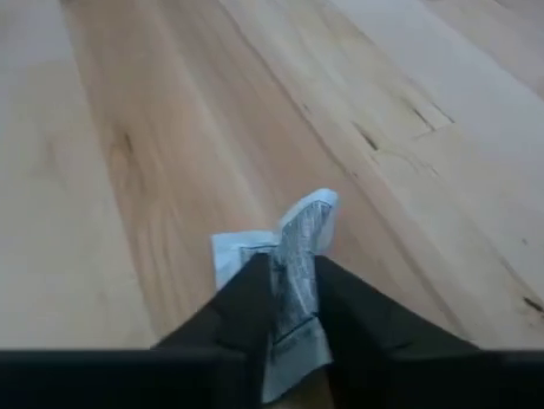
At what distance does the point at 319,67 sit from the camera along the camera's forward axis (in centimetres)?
14.0

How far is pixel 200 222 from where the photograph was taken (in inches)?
4.12

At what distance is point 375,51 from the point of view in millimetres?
145

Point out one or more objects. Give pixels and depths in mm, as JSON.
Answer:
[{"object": "white packet", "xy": [282, 268], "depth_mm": 97}]

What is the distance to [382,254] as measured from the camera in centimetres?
10.2

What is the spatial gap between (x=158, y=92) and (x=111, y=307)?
7.4 centimetres

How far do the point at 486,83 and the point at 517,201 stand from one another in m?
0.049

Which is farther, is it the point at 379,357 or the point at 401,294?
the point at 401,294

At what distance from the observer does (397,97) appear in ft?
0.435

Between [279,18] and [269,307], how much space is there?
12.1 centimetres

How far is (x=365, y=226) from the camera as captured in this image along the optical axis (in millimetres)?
106

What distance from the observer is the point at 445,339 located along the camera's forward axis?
63 mm

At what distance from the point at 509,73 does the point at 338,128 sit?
6.9 cm

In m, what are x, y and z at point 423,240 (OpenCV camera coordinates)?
(0.040, 0.010, 0.104)

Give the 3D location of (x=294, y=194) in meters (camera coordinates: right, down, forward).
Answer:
(0.006, -0.003, 0.110)

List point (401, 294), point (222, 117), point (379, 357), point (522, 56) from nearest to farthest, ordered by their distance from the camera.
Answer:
point (379, 357)
point (401, 294)
point (222, 117)
point (522, 56)

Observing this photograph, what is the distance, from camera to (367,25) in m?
0.154

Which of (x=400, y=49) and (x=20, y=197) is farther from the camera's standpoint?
(x=400, y=49)
